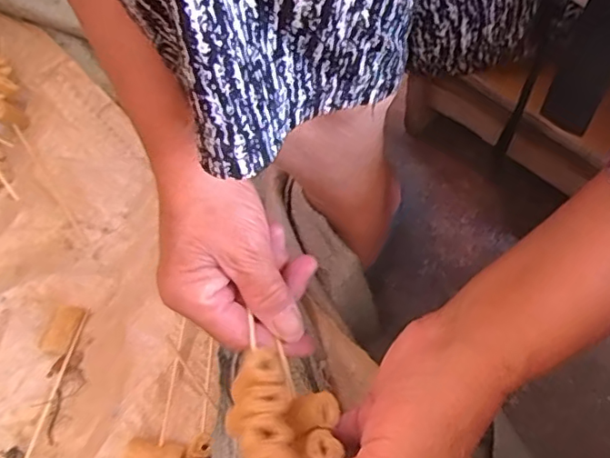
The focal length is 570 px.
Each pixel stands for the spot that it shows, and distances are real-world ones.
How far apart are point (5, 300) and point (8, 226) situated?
0.08 metres

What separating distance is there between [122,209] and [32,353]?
0.14m

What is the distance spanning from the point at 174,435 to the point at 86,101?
326mm

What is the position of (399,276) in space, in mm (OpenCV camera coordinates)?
(85, 43, 500)

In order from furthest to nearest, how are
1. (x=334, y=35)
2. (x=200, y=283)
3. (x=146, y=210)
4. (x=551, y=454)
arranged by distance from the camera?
(x=146, y=210) > (x=551, y=454) > (x=200, y=283) > (x=334, y=35)

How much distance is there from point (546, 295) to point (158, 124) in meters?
0.21

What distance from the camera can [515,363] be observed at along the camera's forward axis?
0.24 m

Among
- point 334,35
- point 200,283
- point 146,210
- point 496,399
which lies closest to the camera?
point 334,35

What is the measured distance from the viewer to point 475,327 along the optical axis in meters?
0.25

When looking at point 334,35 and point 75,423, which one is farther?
point 75,423

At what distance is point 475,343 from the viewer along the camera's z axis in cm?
24.6

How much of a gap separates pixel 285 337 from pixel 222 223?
71mm

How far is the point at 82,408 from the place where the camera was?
438 millimetres

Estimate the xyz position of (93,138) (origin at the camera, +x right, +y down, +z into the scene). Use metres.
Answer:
(-0.197, -0.084, 0.561)

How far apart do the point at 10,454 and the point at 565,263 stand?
1.321ft

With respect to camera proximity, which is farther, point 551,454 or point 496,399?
point 551,454

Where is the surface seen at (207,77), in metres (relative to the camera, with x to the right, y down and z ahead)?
(-0.034, -0.053, 0.206)

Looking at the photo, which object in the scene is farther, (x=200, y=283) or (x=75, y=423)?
(x=75, y=423)

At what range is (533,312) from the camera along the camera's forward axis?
0.24 meters

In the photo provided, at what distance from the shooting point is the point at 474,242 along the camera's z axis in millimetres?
516

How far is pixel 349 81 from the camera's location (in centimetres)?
25.4

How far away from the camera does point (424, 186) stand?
21.74 inches

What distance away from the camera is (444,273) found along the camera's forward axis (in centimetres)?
50.0
